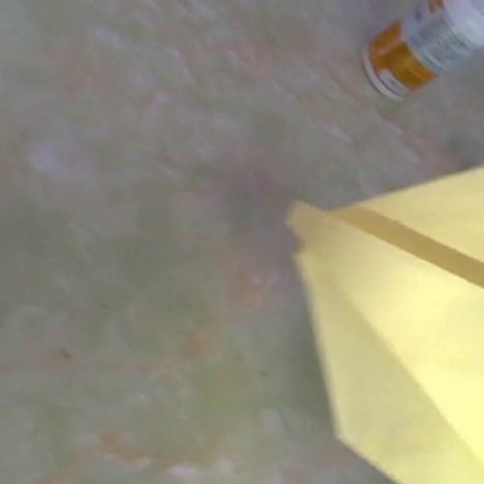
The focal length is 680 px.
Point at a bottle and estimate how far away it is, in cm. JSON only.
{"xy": [467, 11], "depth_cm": 43.6}
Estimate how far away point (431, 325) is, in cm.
27.2
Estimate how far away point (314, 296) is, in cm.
29.7
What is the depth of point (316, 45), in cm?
46.9
